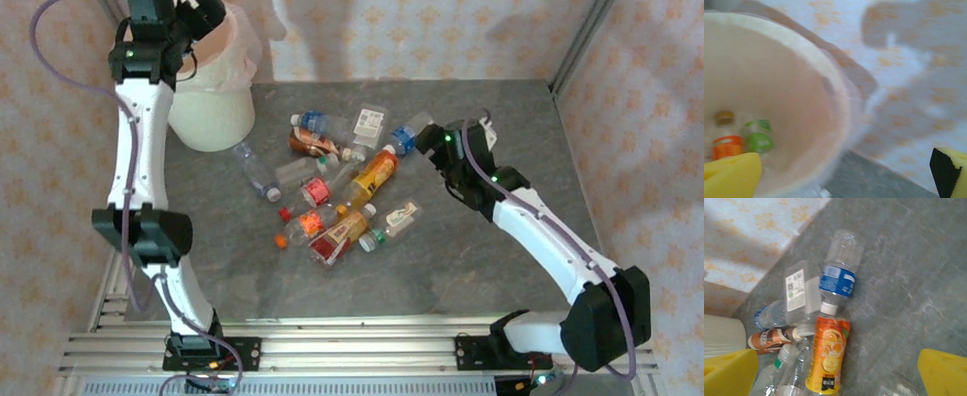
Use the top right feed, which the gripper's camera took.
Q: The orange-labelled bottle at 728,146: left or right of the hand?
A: left
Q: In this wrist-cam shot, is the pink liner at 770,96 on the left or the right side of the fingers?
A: left
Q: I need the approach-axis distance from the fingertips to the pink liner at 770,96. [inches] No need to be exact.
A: roughly 11 inches
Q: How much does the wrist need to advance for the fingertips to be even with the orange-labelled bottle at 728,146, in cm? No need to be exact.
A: roughly 21 centimeters
